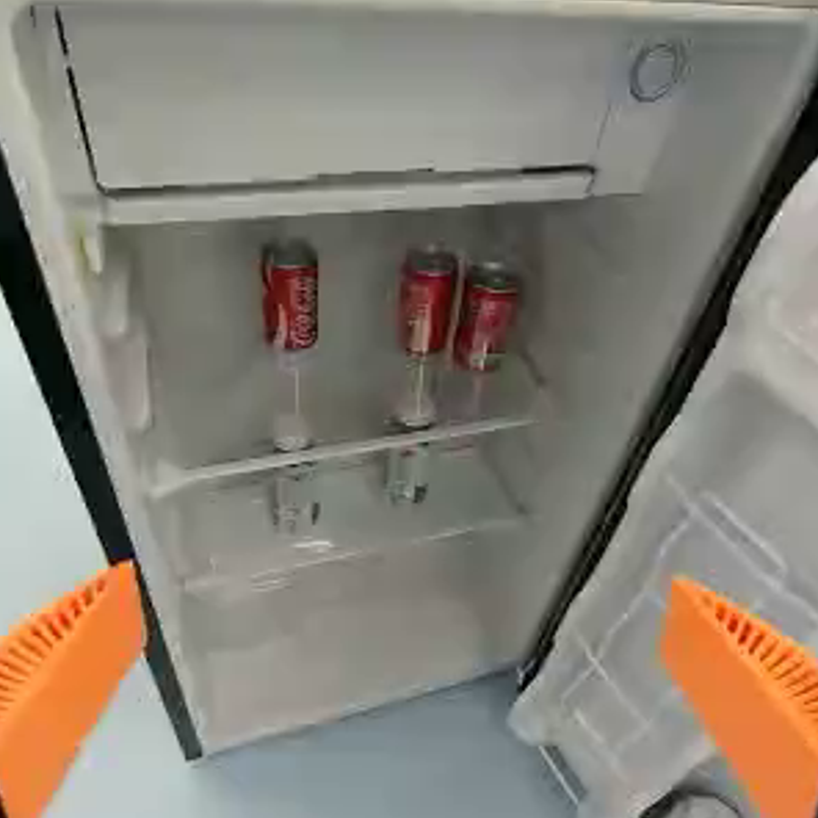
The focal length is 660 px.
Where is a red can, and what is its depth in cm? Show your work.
Position in the image: (288, 261)
Edges: (288, 239), (288, 349)
Size in pixels = 349 - 239 = 110 px
Real size ≈ 10.9 cm
Distance = focal length × real size / size in pixels = 660 × 10.9 / 110 = 65.4 cm
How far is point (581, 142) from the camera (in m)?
0.463
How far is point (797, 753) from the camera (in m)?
0.123
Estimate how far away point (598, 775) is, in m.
0.688
